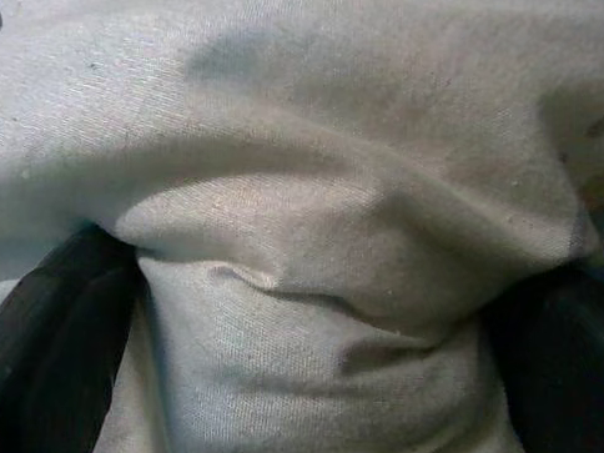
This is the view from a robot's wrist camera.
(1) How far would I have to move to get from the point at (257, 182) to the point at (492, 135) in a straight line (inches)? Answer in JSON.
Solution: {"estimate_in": 1.2}
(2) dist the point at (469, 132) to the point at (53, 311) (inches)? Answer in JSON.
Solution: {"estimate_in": 2.2}
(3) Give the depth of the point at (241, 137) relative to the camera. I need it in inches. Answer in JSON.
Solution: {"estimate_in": 2.5}
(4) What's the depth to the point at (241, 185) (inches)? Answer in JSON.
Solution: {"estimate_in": 2.6}
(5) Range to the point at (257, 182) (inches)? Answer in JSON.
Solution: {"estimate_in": 2.6}
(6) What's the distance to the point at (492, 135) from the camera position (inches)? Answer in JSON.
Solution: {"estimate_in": 2.6}
